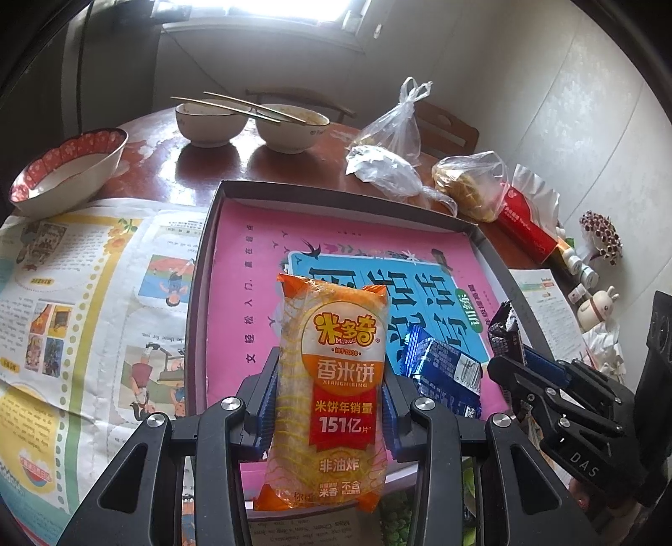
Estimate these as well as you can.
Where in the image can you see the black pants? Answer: Not found.
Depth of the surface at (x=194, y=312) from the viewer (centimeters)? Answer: 12.0 centimeters.
